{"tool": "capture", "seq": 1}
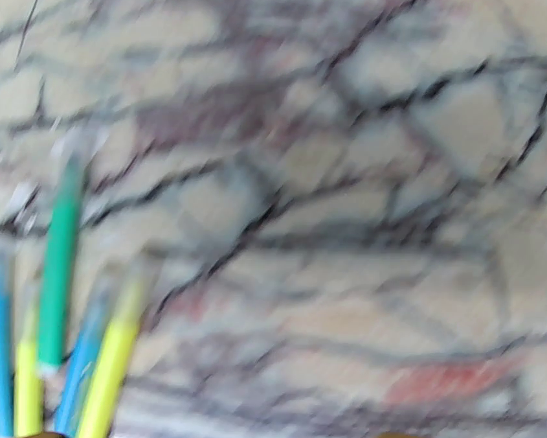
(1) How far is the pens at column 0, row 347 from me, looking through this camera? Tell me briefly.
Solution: Around 208 mm.
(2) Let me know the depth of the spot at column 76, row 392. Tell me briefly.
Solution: It's about 203 mm away.
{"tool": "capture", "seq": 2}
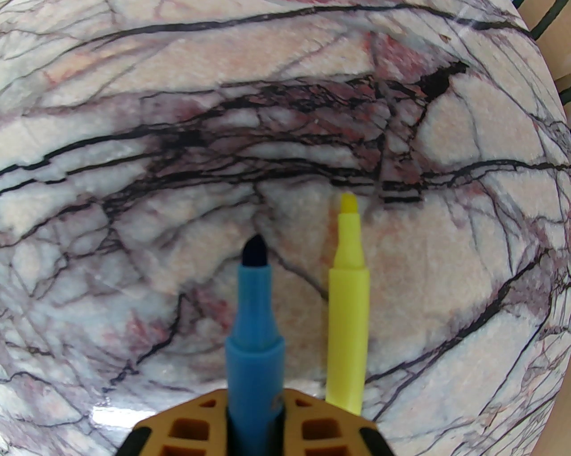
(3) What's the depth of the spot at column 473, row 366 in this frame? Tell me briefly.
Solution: The spot at column 473, row 366 sits about 112 mm away.
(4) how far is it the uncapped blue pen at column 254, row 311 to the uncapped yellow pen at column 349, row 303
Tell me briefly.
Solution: Around 44 mm, point to point.
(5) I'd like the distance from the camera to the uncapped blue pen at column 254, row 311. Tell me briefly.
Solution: I'd estimate 68 mm.
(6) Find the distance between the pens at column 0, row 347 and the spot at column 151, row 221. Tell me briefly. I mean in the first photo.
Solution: I get 121 mm.
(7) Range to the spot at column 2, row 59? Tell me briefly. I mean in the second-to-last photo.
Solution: That's 243 mm.
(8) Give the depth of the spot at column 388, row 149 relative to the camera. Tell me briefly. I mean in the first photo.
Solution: The spot at column 388, row 149 sits about 219 mm away.
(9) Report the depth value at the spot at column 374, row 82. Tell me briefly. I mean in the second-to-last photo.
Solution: Roughly 223 mm.
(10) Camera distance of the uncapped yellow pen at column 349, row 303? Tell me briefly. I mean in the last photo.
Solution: Around 98 mm.
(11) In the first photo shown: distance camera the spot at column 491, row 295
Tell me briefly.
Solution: 206 mm, roughly.
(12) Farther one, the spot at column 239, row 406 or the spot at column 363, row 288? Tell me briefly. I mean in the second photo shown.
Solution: The spot at column 363, row 288 is further away.
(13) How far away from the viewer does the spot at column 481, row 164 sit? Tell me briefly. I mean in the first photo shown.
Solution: 215 mm from the camera.
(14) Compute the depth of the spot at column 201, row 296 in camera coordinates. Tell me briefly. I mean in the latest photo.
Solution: I'd say 108 mm.
